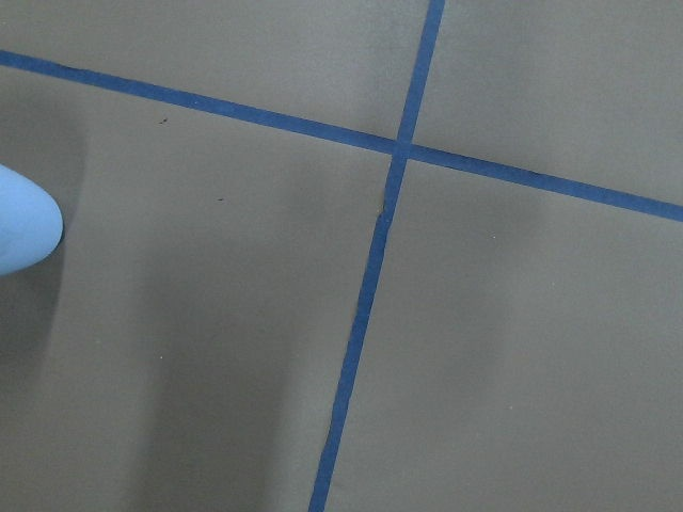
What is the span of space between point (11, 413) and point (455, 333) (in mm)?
303

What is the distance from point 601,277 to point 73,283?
1.158 ft

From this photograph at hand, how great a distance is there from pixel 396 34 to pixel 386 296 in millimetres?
176

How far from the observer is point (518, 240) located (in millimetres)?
329

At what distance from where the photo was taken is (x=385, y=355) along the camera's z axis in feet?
1.079

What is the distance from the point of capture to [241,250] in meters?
0.330

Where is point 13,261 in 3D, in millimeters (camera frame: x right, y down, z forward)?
(-189, 4, 282)

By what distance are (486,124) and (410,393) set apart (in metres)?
0.186

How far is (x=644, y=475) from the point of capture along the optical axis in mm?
326

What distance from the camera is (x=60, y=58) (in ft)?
1.094

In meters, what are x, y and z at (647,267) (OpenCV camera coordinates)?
(0.203, 0.009, 0.328)

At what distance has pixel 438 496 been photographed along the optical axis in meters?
0.327

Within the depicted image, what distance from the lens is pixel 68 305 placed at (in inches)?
13.03

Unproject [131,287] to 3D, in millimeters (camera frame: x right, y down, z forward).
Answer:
(-141, 22, 331)

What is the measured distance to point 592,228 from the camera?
32.8 centimetres

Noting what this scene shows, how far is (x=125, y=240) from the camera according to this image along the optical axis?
0.331m

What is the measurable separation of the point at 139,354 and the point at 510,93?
0.997 ft

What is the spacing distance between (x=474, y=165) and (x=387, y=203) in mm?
63
